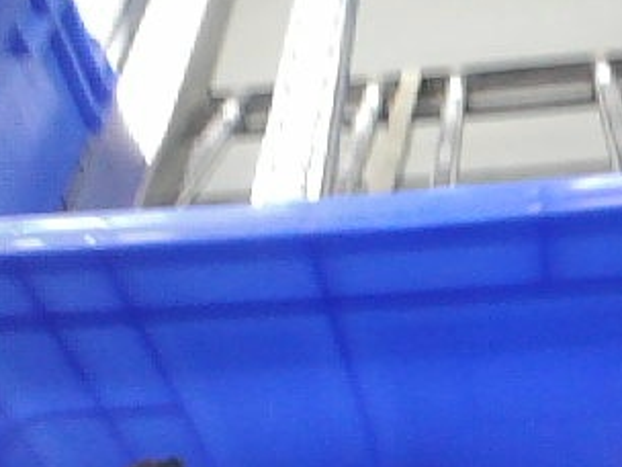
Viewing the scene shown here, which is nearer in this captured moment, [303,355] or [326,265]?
[326,265]

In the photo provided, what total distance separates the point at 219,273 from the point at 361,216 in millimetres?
50

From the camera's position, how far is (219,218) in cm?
31.2

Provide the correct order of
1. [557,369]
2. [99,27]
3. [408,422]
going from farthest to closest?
[99,27] > [408,422] > [557,369]

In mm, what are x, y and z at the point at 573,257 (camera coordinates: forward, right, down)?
(298, 79, 7)

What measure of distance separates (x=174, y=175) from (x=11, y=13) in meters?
0.136

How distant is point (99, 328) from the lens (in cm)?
34.3

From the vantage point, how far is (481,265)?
303mm

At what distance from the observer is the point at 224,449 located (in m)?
0.387

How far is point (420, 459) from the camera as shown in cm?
38.0

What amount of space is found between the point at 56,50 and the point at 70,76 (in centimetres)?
1.9

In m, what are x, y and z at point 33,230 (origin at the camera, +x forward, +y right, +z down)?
(0.326, -0.085, -0.001)

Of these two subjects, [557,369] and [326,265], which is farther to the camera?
[557,369]

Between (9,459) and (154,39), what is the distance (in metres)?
0.387

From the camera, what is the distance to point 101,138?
2.068 feet

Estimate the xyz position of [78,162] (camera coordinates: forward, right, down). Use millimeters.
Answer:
(615, -135, -41)

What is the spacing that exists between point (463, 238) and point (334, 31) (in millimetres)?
438

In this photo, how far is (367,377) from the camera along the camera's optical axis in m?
0.347

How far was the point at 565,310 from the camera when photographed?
1.031ft

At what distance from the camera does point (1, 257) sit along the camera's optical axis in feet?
1.065

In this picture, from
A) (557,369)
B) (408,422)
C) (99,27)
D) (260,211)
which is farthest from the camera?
(99,27)

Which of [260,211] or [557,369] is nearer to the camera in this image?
[260,211]

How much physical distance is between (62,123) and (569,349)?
14.68 inches
